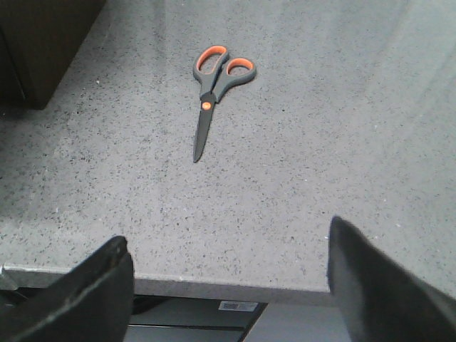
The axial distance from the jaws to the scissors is 34.7 centimetres.
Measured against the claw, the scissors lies left.
